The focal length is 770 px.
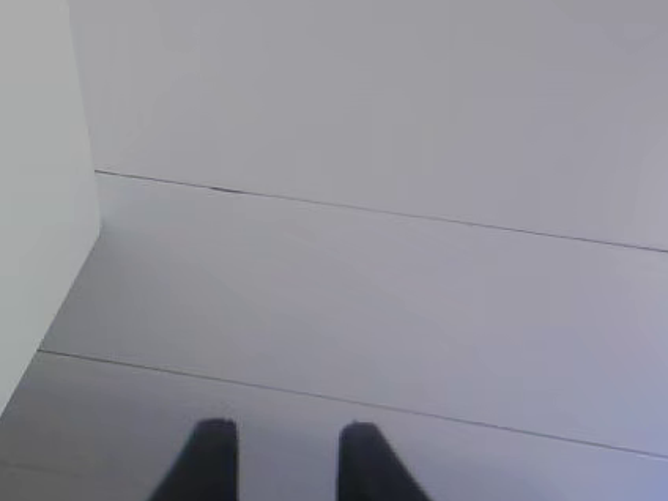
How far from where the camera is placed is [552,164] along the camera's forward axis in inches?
38.64

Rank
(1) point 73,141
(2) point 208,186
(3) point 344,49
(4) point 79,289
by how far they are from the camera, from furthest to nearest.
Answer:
(4) point 79,289
(2) point 208,186
(1) point 73,141
(3) point 344,49

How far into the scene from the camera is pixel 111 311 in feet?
4.113

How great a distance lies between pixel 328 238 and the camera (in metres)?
1.096

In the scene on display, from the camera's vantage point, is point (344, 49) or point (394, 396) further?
point (394, 396)

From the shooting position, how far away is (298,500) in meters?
1.534

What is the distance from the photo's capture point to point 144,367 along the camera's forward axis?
4.371ft

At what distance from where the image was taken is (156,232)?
1130 mm

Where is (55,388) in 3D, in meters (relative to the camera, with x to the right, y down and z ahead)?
(-0.519, 0.258, 1.409)

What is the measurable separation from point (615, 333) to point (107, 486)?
3.477ft

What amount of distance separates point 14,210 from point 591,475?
3.404 feet

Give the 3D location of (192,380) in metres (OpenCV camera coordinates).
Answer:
(-0.247, 0.228, 1.338)

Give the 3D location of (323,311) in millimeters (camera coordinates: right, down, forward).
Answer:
(-16, 93, 1189)

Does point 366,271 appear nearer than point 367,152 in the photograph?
No

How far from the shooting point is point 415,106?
95.0 cm

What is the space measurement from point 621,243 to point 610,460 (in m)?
0.463

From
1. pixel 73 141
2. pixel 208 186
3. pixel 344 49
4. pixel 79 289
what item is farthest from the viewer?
pixel 79 289

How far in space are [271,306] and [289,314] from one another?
0.100ft

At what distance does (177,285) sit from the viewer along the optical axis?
119.6 centimetres

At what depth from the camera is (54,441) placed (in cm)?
152.3

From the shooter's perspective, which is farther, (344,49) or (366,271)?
(366,271)

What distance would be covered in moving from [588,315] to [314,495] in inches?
26.55

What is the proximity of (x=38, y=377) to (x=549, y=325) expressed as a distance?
0.899m
